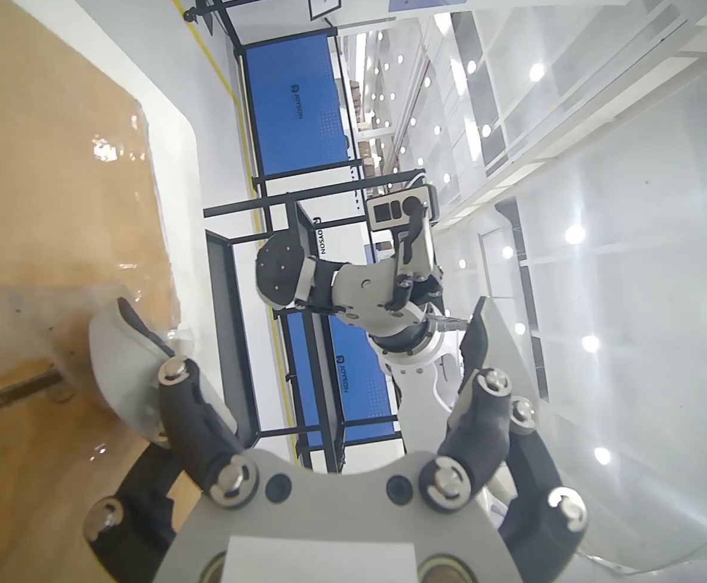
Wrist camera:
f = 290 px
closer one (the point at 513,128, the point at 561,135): point at 561,135
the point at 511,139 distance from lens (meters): 4.4
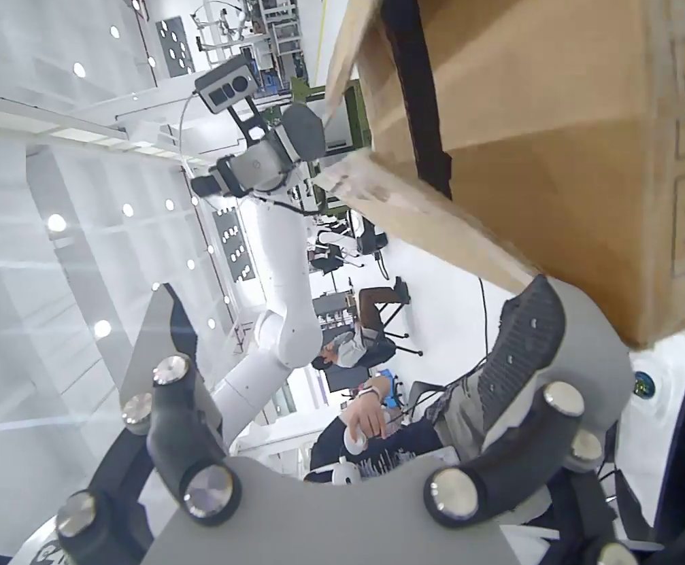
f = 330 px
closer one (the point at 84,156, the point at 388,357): point at 388,357
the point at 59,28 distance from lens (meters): 4.0
